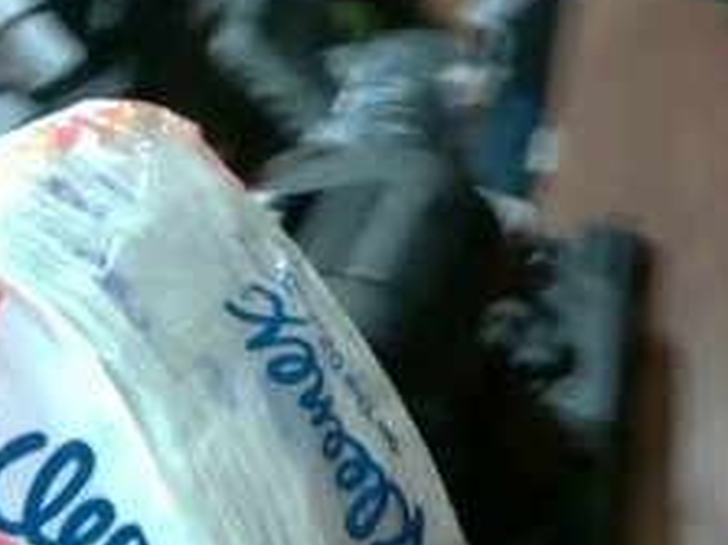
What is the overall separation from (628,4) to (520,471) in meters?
0.380

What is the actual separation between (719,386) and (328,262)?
183mm

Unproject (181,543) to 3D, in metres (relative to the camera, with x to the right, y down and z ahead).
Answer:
(-0.014, 0.020, 0.079)

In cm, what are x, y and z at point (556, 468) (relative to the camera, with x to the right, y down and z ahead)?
(6.3, 6.5, 35.1)

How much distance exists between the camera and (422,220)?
0.281 meters

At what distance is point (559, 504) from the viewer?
1.177ft

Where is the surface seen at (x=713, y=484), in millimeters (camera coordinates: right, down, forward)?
(119, 73, 364)

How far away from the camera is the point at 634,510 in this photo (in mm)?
377

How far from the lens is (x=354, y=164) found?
0.315 metres

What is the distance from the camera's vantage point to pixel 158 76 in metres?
2.626

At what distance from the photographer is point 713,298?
423 millimetres

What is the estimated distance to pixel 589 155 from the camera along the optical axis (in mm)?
545

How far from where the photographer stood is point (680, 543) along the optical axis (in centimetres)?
35.5

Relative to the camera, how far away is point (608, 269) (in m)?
0.436

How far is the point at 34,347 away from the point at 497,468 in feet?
0.831
